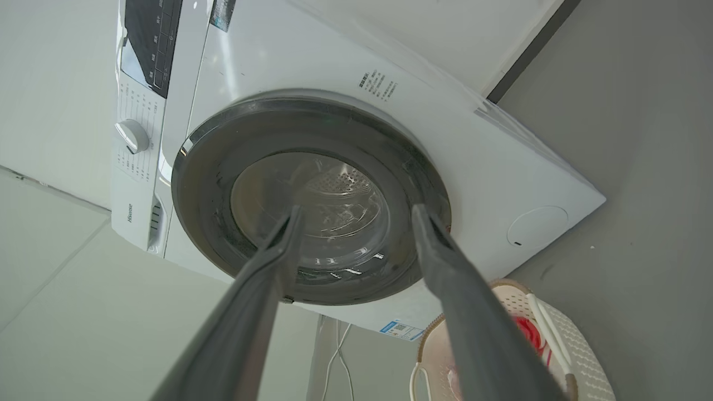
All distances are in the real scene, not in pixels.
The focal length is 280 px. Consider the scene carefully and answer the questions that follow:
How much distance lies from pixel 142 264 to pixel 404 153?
4.283 feet

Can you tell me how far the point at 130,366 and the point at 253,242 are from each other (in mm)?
830

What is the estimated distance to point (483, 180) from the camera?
0.47 metres

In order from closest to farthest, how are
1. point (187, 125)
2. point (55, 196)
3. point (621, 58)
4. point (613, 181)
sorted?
point (187, 125), point (613, 181), point (621, 58), point (55, 196)

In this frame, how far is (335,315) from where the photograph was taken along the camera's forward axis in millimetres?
743

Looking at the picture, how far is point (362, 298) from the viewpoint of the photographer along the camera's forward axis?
63.0cm

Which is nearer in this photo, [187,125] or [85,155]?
[187,125]

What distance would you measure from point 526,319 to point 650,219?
10.75 inches

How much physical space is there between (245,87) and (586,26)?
3.033 feet

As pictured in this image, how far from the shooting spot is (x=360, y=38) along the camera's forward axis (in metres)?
0.37

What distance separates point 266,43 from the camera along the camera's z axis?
358 millimetres

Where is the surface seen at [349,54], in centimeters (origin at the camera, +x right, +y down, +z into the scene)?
(-0.6, -18.9, 36.0)

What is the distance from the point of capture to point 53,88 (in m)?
0.98

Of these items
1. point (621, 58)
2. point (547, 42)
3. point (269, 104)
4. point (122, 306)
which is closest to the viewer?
point (269, 104)

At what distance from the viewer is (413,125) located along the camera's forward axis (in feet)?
1.36

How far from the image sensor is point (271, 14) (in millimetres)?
339

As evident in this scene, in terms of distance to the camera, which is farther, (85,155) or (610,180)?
(85,155)

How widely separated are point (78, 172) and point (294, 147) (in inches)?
56.40

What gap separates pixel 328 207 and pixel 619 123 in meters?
0.64

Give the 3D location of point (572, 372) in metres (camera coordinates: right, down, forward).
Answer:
(0.275, 0.220, 0.330)

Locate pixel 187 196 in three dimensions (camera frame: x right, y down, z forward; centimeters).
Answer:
(-28.2, -0.3, 46.5)

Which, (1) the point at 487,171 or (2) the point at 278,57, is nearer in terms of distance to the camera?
(2) the point at 278,57

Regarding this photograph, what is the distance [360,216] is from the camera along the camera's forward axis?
1.962 ft
